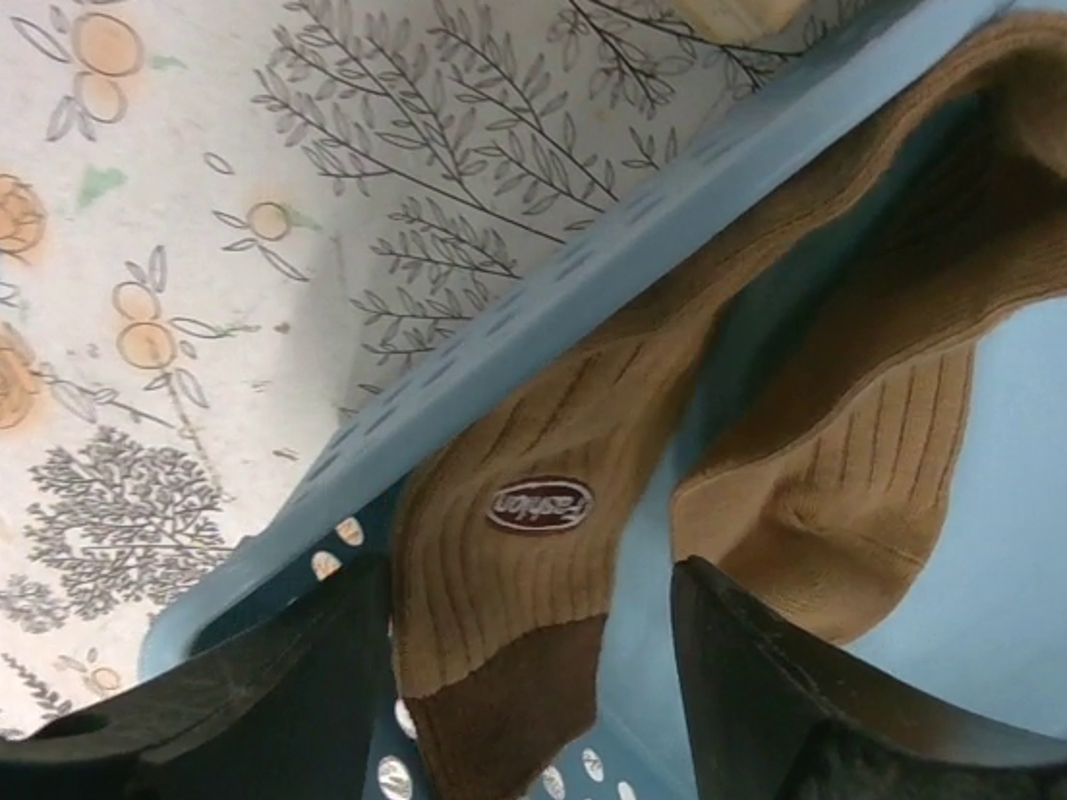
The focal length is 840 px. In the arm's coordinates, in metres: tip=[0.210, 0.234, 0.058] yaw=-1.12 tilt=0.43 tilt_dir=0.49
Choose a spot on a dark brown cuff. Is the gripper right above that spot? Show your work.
Dark brown cuff: at (513, 721)
Going straight down, the gripper lands at: (529, 572)
Offset right in the image: about -0.003 m
Offset up in the image: about -0.029 m
Image right, in the arm's axes = (cos(yaw), sin(yaw)) = (cos(-1.12), sin(-1.12)) = (0.436, -0.900)
Image up, in the arm's axes = (-sin(yaw), cos(yaw)) = (0.900, 0.436)
Move = offset right * image right + offset up * image up = -0.003 * (0.436, -0.900) + (-0.029) * (0.900, 0.436) = (-0.027, -0.010) m
New position = tip + move = (0.210, 0.234) + (-0.027, -0.010) = (0.183, 0.224) m
Length of the move = sqrt((-0.027)^2 + (-0.010)^2) = 0.029 m
Lined up (within 0.02 m)? 0.029 >= 0.02, so no
